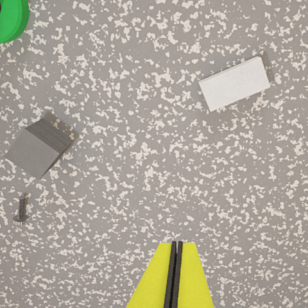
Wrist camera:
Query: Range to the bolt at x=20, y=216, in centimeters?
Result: 50.0
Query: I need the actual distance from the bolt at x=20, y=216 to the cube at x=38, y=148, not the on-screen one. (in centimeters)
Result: 14.6
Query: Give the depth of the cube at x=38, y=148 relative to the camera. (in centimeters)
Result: 41.2
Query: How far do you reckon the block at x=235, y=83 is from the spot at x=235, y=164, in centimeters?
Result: 12.6
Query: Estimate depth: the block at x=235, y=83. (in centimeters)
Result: 37.9
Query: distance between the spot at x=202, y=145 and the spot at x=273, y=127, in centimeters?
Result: 10.5
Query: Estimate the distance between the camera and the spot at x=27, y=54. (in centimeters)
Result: 42.1
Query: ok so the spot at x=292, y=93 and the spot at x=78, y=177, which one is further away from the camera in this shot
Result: spot at x=78, y=177
